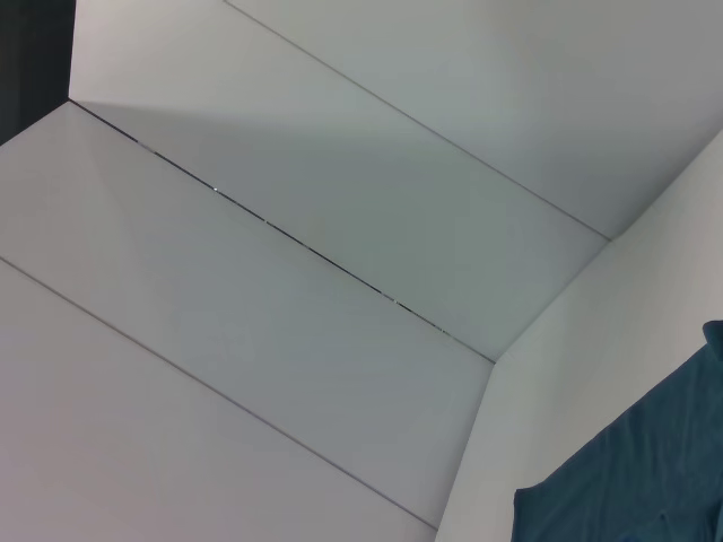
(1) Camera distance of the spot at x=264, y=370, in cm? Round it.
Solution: 124 cm.
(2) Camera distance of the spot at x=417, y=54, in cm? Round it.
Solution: 115 cm.
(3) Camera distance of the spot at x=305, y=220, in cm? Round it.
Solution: 141 cm.
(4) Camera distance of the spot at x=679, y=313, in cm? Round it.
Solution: 77 cm.
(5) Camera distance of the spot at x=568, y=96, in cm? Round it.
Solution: 111 cm.
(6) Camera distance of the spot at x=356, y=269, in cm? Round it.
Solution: 145 cm.
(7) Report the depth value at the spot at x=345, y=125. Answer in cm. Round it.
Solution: 126 cm.
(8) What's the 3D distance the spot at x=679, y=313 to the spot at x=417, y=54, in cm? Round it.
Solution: 61 cm.
